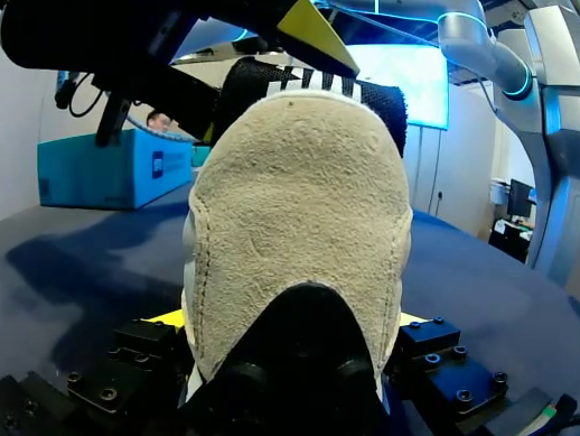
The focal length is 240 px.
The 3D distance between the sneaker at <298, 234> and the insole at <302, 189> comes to 0.5 in.
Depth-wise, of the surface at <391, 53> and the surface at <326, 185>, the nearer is the surface at <326, 185>.
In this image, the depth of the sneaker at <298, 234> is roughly 2.5 in.
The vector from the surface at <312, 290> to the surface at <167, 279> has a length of 6.4 in.
